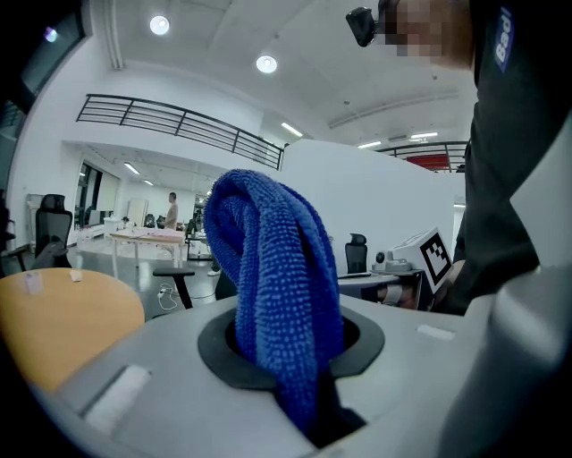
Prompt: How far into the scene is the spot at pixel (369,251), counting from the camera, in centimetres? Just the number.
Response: 191.1

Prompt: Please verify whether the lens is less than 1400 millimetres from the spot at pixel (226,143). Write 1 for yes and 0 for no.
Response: 0

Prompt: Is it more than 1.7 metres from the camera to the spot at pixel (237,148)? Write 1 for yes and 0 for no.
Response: 1

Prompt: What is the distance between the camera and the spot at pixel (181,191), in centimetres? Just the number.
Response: 549.5

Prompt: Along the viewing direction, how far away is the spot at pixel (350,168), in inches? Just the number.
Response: 89.8

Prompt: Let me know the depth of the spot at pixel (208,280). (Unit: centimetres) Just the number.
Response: 209.5

